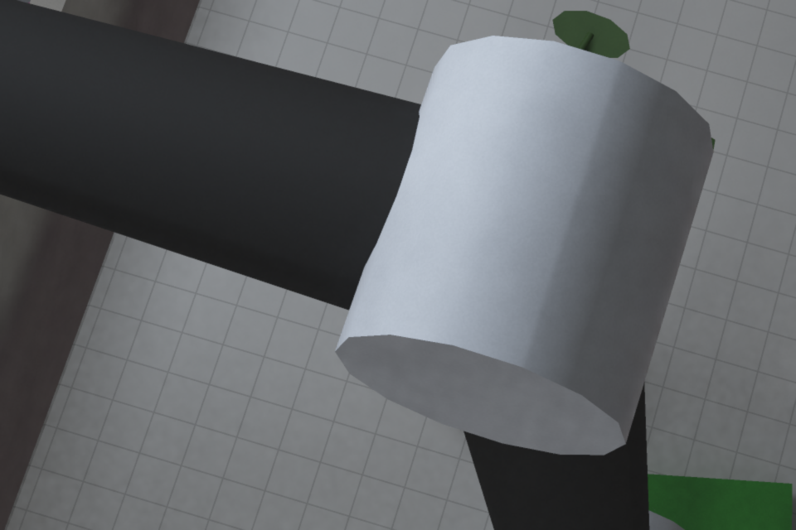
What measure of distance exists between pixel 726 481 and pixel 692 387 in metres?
0.071

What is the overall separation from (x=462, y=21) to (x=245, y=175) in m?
0.750

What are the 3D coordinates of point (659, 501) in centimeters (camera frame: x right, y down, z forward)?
(15.8, 14.3, 130.9)

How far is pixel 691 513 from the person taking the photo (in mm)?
1307

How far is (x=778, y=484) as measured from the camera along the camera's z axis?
131.3cm

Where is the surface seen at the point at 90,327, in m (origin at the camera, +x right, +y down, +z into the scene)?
(-0.194, 0.039, 1.367)

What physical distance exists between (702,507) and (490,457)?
1.735ft

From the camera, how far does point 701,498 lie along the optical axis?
131.0cm

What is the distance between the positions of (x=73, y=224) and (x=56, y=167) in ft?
2.352

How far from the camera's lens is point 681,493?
51.61 inches

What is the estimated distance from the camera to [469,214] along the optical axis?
64.1 cm

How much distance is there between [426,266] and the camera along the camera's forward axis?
639 millimetres

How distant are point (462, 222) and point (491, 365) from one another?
44mm

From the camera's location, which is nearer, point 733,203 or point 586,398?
point 586,398

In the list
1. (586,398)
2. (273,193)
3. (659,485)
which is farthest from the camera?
(659,485)

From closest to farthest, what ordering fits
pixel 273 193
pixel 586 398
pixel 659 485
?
pixel 586 398
pixel 273 193
pixel 659 485

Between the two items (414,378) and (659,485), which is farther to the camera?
(659,485)

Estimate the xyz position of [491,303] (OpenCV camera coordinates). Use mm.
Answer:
(27, 11, 628)

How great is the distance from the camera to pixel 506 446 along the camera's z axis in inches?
30.40

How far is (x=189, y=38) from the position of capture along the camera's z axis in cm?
143.1

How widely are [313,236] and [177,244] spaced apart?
70 mm

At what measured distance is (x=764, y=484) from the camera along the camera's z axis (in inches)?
51.70
